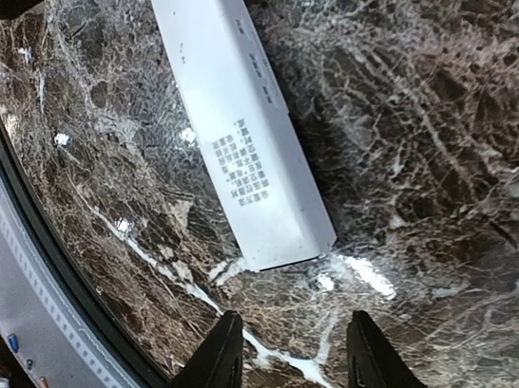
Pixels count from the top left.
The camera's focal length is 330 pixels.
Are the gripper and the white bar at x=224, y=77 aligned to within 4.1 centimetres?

No.

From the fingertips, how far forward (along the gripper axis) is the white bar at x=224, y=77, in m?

0.043 metres.

